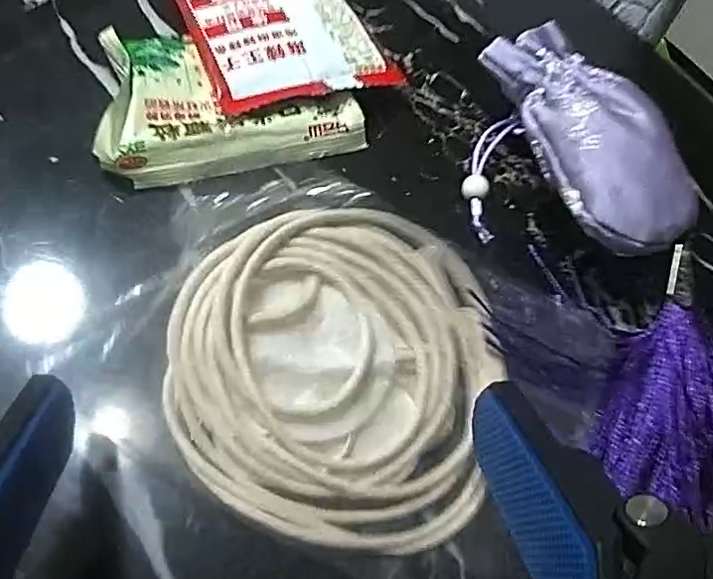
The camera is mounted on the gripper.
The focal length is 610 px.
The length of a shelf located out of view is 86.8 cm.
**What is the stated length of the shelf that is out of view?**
The stated length of the shelf is 86.8 cm.

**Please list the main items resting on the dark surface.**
Coiled beige cord, printed packets, lilac drawstring pouch, purple tassel

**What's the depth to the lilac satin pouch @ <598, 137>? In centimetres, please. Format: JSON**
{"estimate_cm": 14.9}

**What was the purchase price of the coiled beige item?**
The price of the coiled beige item cannot be determined from the photo.

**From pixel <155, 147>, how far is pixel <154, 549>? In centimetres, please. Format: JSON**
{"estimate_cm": 10.4}

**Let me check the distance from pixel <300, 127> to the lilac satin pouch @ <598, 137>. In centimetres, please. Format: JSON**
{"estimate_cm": 8.4}

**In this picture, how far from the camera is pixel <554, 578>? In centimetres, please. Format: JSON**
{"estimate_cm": 8.0}

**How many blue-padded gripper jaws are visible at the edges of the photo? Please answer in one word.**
Two

